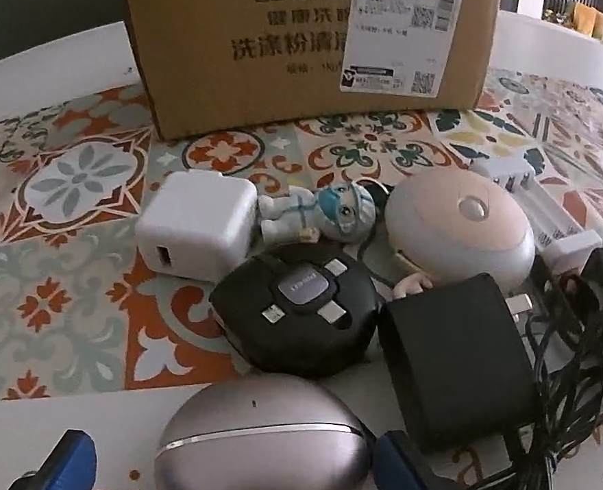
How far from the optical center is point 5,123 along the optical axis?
319 mm

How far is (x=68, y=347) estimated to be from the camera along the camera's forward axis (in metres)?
0.154

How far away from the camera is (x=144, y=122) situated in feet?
0.929

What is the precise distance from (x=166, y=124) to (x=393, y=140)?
0.141 meters

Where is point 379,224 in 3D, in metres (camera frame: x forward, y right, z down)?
(0.204, 0.038, -0.011)

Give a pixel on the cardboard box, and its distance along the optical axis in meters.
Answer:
[307,10], 0.213 meters

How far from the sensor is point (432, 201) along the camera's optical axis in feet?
0.567

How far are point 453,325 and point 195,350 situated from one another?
96 mm

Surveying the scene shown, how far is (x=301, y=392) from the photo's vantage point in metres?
0.119

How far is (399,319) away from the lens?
131 millimetres

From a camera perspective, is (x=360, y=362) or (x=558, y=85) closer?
(x=360, y=362)

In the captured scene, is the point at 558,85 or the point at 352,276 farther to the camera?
the point at 558,85

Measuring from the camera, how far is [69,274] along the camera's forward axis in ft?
0.600

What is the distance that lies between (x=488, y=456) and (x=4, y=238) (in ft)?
0.878

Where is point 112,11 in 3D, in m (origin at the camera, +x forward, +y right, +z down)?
(1.275, -0.637, -0.902)

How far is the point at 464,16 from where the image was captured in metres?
0.234

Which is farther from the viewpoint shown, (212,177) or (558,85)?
(558,85)

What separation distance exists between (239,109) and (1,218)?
16.4 cm
